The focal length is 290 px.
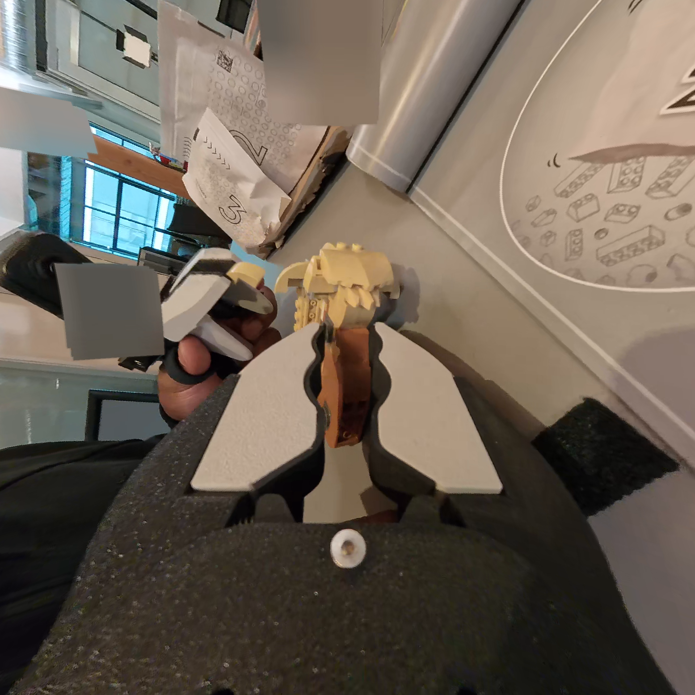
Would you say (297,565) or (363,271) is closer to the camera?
(297,565)

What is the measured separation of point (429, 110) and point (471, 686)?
0.18m

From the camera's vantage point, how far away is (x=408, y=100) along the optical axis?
13.4cm

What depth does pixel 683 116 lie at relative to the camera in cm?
7.6

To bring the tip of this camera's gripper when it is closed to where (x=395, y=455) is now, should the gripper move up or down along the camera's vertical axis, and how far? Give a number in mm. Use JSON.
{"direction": "down", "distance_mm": 35}

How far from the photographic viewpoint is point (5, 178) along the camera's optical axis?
3.04 metres

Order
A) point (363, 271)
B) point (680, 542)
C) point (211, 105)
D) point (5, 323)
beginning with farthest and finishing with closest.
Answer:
point (5, 323) > point (211, 105) > point (363, 271) > point (680, 542)

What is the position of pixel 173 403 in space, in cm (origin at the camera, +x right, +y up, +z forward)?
(-14.1, -4.5, 23.5)

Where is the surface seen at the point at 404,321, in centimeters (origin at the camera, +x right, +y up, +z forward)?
(3.1, 1.4, 15.7)

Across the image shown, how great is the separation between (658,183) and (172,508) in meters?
0.14

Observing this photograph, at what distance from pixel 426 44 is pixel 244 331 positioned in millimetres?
192

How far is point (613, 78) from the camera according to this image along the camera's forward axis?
9.1cm

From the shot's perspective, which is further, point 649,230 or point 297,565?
point 649,230

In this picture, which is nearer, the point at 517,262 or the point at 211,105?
the point at 517,262

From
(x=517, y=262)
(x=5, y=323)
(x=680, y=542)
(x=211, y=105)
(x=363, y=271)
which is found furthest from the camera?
(x=5, y=323)

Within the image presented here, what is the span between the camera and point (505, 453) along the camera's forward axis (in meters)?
0.07

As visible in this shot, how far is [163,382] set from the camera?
223 mm

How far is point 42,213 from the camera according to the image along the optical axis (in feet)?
12.38

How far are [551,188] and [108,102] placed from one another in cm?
731.1

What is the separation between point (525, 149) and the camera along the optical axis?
11.1 cm

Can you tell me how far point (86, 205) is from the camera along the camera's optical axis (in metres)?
4.75

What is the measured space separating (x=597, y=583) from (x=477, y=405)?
4.2 cm

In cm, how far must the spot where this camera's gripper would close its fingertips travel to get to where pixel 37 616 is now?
29.4

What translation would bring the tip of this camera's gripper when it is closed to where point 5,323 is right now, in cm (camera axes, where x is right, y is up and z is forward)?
(-258.8, 17.5, 206.3)

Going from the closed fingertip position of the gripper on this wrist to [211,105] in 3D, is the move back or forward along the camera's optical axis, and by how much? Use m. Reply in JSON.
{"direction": "forward", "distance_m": 0.127}

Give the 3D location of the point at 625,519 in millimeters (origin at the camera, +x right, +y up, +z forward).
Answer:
(72, -44, 75)

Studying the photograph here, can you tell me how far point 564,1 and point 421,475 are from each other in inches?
6.86
